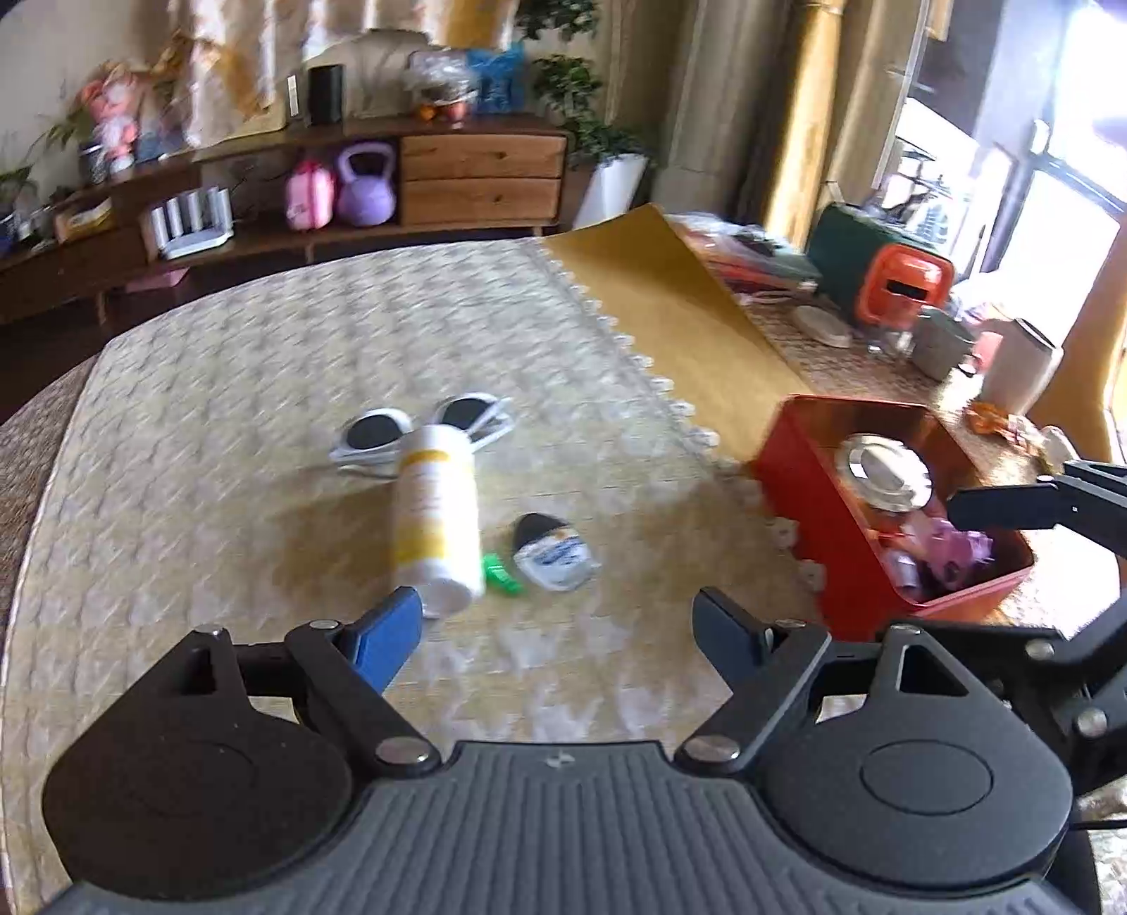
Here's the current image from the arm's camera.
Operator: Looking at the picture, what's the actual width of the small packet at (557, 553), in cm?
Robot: 5.2
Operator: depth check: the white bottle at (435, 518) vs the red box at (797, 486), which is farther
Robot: red box
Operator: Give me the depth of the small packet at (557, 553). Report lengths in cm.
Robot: 28.9
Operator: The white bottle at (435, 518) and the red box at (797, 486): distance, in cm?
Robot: 22.9
